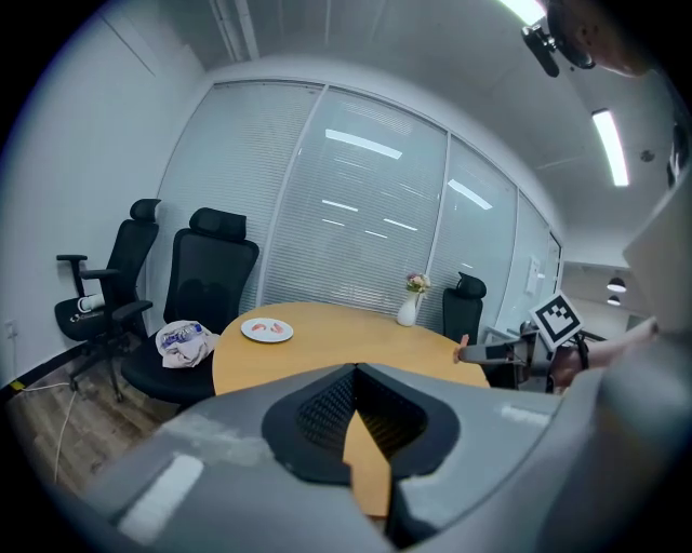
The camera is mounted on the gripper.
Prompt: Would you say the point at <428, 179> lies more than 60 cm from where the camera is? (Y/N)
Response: Y

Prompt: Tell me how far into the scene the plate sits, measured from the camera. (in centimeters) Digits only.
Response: 44.0

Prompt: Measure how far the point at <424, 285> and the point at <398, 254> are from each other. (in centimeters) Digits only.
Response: 32.6

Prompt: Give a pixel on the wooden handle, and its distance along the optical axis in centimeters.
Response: no wooden handle visible

